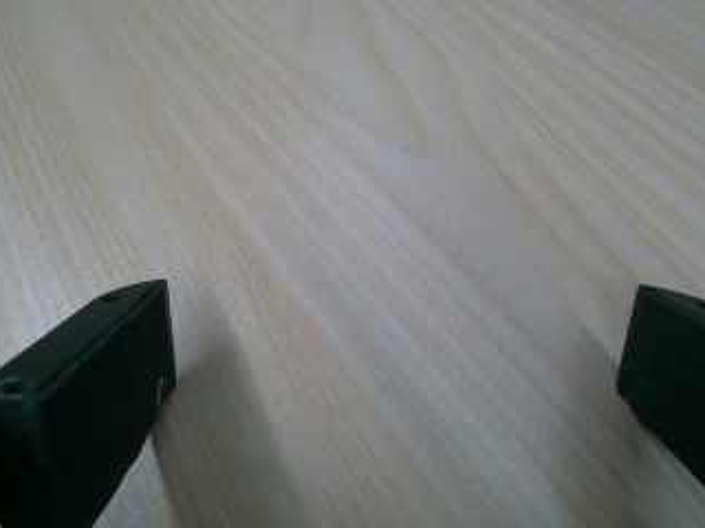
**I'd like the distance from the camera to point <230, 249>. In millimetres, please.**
113

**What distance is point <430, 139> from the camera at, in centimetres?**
12.9

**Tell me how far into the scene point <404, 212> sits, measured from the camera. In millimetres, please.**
118

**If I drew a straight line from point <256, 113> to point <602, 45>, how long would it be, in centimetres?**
10.7

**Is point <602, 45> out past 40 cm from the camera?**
No

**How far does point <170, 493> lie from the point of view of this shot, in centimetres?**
8.9

